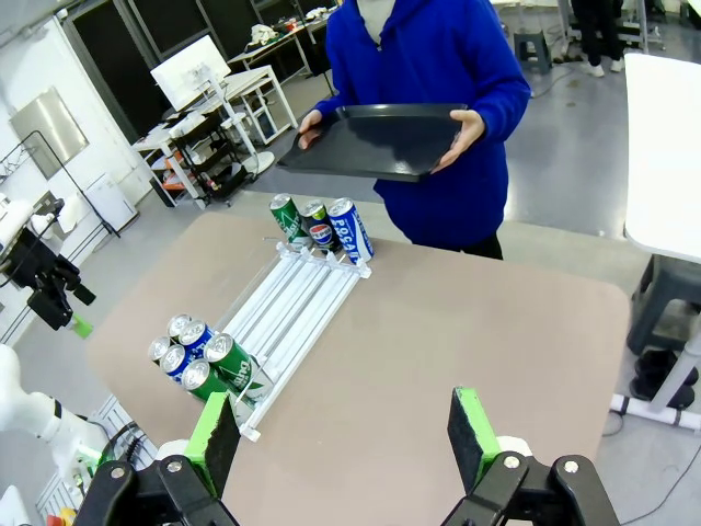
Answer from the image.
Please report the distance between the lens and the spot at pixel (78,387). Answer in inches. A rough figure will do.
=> 90 in
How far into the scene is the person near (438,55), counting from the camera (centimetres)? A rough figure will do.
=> 65 cm
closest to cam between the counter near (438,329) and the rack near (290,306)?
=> the counter
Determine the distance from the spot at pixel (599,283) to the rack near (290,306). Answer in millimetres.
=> 567 mm
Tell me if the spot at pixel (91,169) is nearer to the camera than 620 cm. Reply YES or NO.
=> YES
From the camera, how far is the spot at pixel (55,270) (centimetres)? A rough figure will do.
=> 46 cm
